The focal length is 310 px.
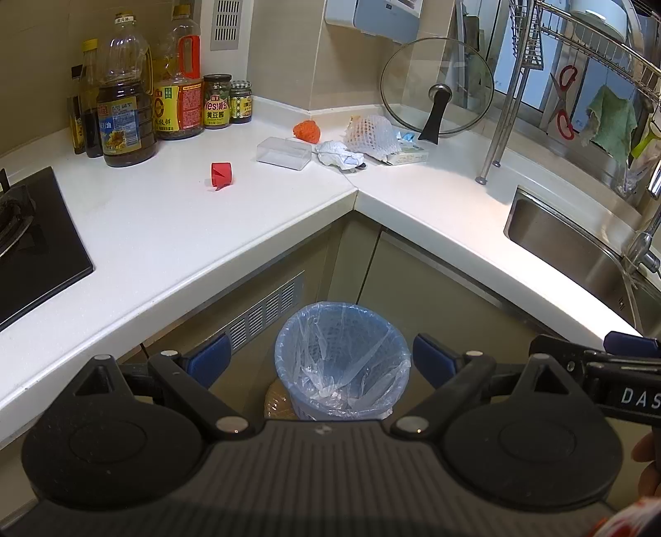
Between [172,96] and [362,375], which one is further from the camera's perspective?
[362,375]

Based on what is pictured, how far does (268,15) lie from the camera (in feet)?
1.752

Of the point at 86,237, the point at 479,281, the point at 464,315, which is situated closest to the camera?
the point at 86,237

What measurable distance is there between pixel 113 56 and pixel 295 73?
0.385 metres

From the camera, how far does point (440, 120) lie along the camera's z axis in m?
0.732

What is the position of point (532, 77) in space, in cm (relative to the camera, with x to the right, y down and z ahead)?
(69.8, -61.3, 70.1)

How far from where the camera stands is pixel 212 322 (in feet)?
1.249

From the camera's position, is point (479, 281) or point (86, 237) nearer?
point (86, 237)

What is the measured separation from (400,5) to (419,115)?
417mm

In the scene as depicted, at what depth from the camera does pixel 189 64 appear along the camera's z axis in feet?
1.547

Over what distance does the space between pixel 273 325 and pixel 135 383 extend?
0.458 m

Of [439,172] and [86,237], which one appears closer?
[86,237]

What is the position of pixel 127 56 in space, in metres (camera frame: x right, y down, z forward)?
(-0.321, -0.339, 0.343)

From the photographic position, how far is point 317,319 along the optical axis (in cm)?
60.2

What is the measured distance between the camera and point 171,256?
0.999 ft

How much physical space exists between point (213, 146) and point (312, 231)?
29.5 centimetres

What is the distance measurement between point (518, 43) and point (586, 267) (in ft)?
2.016

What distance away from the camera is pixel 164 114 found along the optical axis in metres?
0.510

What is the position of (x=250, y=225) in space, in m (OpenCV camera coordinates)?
(-0.087, -0.044, 0.365)

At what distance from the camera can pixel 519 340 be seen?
40.7cm

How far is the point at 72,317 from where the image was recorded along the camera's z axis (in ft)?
0.723

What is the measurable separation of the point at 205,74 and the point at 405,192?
52.7 cm

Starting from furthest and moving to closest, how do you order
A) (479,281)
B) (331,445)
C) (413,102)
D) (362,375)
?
(413,102), (362,375), (479,281), (331,445)
